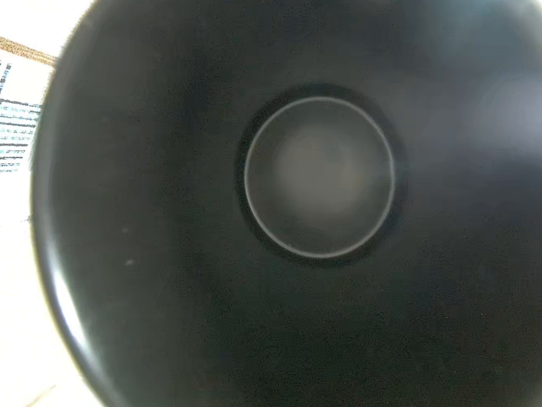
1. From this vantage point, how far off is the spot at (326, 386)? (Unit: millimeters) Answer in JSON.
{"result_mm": 66}
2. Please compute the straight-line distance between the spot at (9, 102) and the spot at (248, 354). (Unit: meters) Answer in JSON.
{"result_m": 0.670}
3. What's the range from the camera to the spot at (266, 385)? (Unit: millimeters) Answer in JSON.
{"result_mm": 64}
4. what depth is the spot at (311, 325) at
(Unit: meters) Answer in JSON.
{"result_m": 0.085}
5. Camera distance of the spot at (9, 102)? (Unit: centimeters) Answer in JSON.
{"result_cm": 52.1}
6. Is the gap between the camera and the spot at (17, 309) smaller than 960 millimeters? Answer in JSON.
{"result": true}
